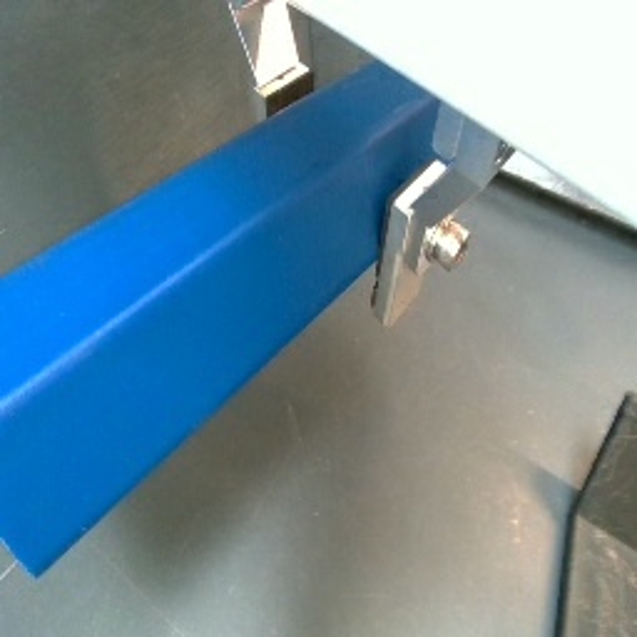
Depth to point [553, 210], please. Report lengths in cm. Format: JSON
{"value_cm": 24.7}
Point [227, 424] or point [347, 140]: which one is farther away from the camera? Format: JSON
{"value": "point [227, 424]"}
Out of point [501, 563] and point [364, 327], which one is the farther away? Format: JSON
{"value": "point [364, 327]"}
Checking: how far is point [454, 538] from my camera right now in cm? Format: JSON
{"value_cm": 15.2}
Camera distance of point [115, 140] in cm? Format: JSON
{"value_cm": 18.9}
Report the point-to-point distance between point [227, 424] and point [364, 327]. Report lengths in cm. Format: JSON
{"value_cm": 7.6}
